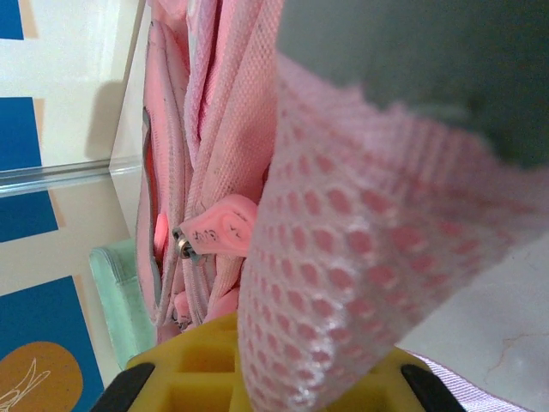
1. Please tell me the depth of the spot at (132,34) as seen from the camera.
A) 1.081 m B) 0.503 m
B
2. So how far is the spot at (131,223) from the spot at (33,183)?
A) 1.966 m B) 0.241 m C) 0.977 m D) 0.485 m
B
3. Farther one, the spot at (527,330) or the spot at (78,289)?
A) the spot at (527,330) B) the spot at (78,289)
B
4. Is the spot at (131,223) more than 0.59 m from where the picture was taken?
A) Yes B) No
A
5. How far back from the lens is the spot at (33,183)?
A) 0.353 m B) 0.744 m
B
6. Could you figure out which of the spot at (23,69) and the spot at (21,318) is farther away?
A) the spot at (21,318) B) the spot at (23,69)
A
